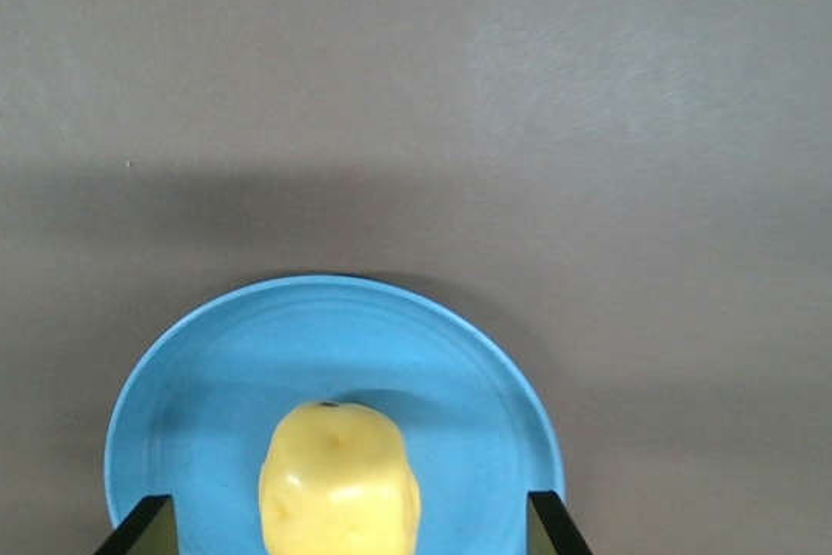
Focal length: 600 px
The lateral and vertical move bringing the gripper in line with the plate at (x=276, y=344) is 3.8 centimetres left and 2.6 centimetres up.
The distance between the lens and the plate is 25.8 centimetres.
